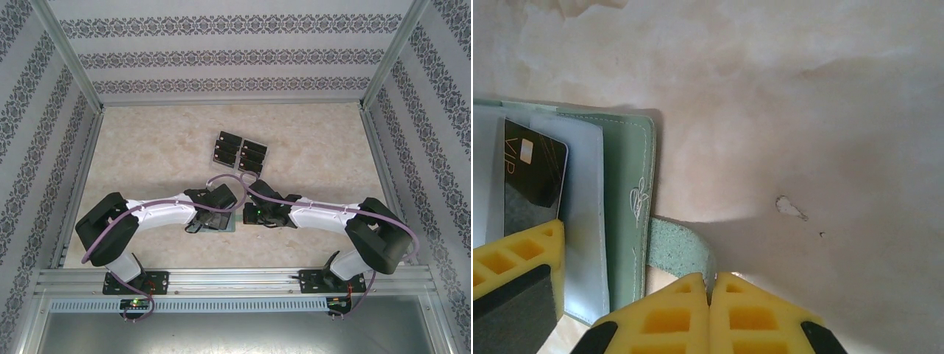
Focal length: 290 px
- more remote of the point at [571, 38] and the table at pixel [826, 111]: The point at [571, 38]
- the point at [784, 121] camera depth: 3.8 in
- lens-to-point at [545, 264] distance: 4.1 in
- distance camera to the point at [806, 298]: 3.9 in
- depth to the point at [650, 178]: 4.7 in
- estimated depth of the point at [656, 228]: 4.9 in
- the point at [531, 197] distance from viewpoint: 5.6 in
- line length the point at [545, 264] to the table at pixel [826, 111]: 4.4 in
